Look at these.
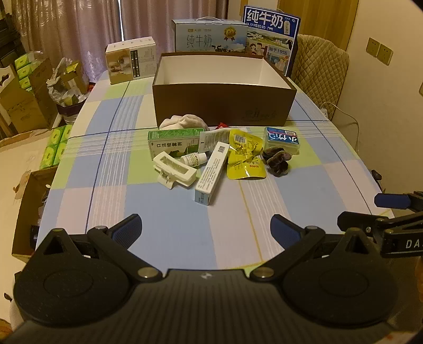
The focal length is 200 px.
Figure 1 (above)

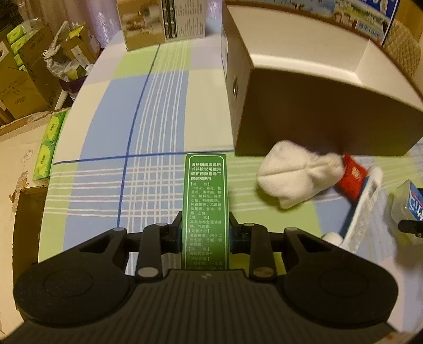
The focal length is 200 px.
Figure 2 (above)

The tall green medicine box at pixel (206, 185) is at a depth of 124 mm.
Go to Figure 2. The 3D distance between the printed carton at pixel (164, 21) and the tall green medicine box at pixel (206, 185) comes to 383 mm.
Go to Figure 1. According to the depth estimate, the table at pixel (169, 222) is 317 mm from the camera.
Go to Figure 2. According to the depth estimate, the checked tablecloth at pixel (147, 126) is 254 mm from the camera.
